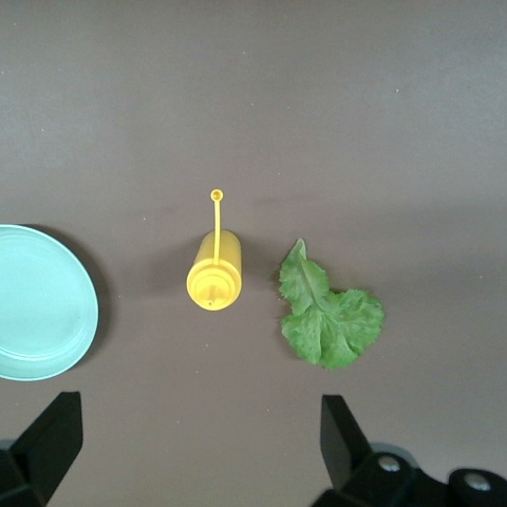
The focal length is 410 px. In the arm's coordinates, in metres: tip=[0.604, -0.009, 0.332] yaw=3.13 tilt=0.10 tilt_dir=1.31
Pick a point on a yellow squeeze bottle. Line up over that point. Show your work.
Yellow squeeze bottle: at (213, 279)
Spot straight below the gripper: (221, 282)
Gap right in the picture ≈ -0.006 m
Gap up in the picture ≈ 0.003 m
Picture right, in the arm's axes = (cos(yaw), sin(yaw)) = (cos(3.13), sin(3.13)) = (-1.000, 0.012)
Picture up, in the arm's axes = (-sin(yaw), cos(yaw)) = (-0.012, -1.000)
Move = gap right × picture right + gap up × picture up = -0.006 × (-1.000, 0.012) + 0.003 × (-0.012, -1.000) = (0.006, -0.003) m
New position = tip + move = (0.604, -0.009) + (0.006, -0.003) = (0.610, -0.012) m
Length of the move = √(0.006² + (-0.003)²) = 0.007 m
Lined up to begin with (within 0.02 m)? 0.007 < 0.02, so yes
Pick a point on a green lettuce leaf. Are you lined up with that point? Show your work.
Green lettuce leaf: at (331, 326)
Spot straight below the gripper: (221, 282)
Gap right in the picture ≈ 0.127 m
Gap up in the picture ≈ -0.098 m
Picture right, in the arm's axes = (cos(yaw), sin(yaw)) = (cos(3.13), sin(3.13)) = (-1.000, 0.012)
Picture up, in the arm's axes = (-sin(yaw), cos(yaw)) = (-0.012, -1.000)
Move = gap right × picture right + gap up × picture up = 0.127 × (-1.000, 0.012) + (-0.098) × (-0.012, -1.000) = (-0.126, 0.100) m
New position = tip + move = (0.604, -0.009) + (-0.126, 0.100) = (0.478, 0.091) m
Length of the move = √((-0.126)² + 0.100²) = 0.161 m
Lined up (within 0.02 m)? 0.161 ≥ 0.02, so no
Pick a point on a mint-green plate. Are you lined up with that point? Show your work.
Mint-green plate: at (16, 301)
Spot straight below the gripper: (221, 282)
Gap right in the picture ≈ -0.260 m
Gap up in the picture ≈ -0.065 m
Picture right, in the arm's axes = (cos(yaw), sin(yaw)) = (cos(3.13), sin(3.13)) = (-1.000, 0.012)
Picture up, in the arm's axes = (-sin(yaw), cos(yaw)) = (-0.012, -1.000)
Move = gap right × picture right + gap up × picture up = -0.260 × (-1.000, 0.012) + (-0.065) × (-0.012, -1.000) = (0.261, 0.062) m
New position = tip + move = (0.604, -0.009) + (0.261, 0.062) = (0.865, 0.053) m
Length of the move = √(0.261² + 0.062²) = 0.268 m
Lined up (within 0.02 m)? 0.268 ≥ 0.02, so no
